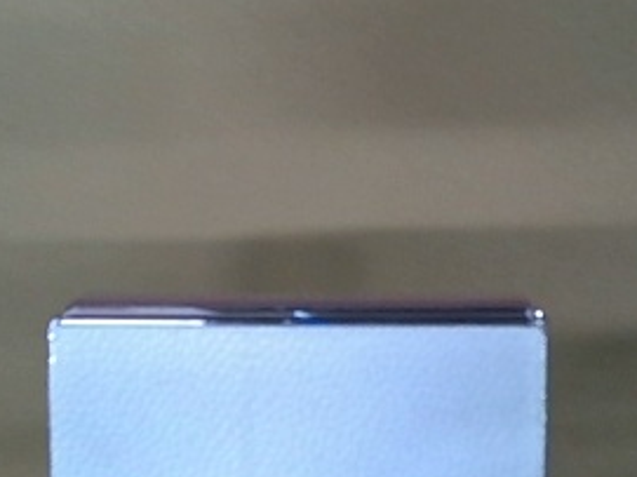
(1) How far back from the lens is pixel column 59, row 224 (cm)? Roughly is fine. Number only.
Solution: 21
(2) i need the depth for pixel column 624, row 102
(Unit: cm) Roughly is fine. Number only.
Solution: 19
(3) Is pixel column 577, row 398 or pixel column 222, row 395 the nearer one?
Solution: pixel column 222, row 395
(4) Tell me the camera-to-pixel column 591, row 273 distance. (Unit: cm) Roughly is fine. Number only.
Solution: 21
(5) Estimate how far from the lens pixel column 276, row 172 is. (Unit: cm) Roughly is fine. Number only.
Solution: 20
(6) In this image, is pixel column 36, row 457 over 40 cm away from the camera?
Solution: No
